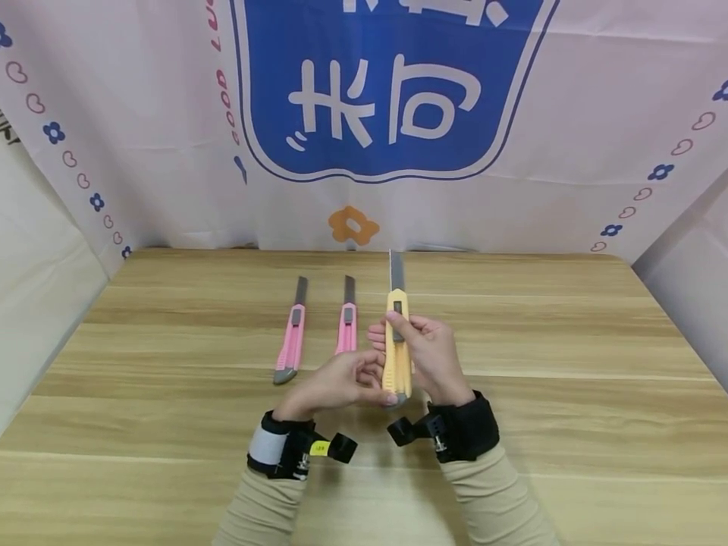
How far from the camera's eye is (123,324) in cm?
60.0

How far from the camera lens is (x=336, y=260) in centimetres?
72.7

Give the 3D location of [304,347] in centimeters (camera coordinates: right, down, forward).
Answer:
(-9.4, 13.0, 56.8)

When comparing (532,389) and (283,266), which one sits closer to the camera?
(532,389)

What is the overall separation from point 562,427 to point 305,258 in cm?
51.9

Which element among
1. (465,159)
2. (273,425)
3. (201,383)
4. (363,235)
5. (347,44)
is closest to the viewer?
(273,425)

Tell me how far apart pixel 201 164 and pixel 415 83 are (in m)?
0.366

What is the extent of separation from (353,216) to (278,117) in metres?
0.235

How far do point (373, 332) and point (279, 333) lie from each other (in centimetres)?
20.5

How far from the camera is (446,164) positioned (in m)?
0.595

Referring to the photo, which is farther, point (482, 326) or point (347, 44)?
point (482, 326)

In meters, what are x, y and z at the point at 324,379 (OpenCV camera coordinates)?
(-0.044, 0.129, 0.395)

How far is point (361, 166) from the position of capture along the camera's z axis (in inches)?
23.36

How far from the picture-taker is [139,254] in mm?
727

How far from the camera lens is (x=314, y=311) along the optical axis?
0.626 metres

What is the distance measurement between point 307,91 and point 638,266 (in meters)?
0.715

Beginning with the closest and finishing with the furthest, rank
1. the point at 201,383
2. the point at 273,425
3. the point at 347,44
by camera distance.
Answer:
the point at 273,425, the point at 347,44, the point at 201,383

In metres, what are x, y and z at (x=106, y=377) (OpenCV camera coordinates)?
(-0.385, 0.174, 0.526)

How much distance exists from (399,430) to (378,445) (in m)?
0.097

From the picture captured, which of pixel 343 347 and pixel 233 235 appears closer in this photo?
pixel 343 347

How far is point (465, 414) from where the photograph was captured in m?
0.372

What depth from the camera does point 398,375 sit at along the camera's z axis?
43.8 cm

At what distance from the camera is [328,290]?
66.3 centimetres
